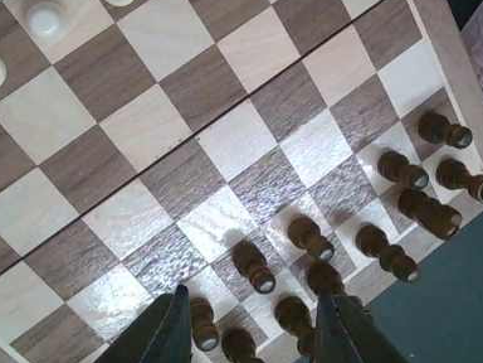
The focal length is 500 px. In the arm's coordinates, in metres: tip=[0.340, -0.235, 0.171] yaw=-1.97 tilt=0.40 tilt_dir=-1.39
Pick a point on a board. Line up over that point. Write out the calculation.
Board: at (164, 121)
Where the gripper would land: (155, 157)
Gap right in the picture ≈ 0.005 m
Gap up in the picture ≈ 0.016 m
Picture right, in the arm's axes = (cos(yaw), sin(yaw)) = (cos(-1.97), sin(-1.97)) = (-0.389, -0.921)
Picture up, in the arm's axes = (-sin(yaw), cos(yaw)) = (0.921, -0.389)
Move = gap right * picture right + gap up * picture up = 0.005 * (-0.389, -0.921) + 0.016 * (0.921, -0.389) = (0.013, -0.011) m
Target = tip + move = (0.340, -0.235) + (0.013, -0.011) = (0.353, -0.246) m
Length of the move = sqrt(0.013^2 + (-0.011)^2) = 0.017 m
Lined up before moving (within 0.02 m)? 0.017 < 0.02, so yes
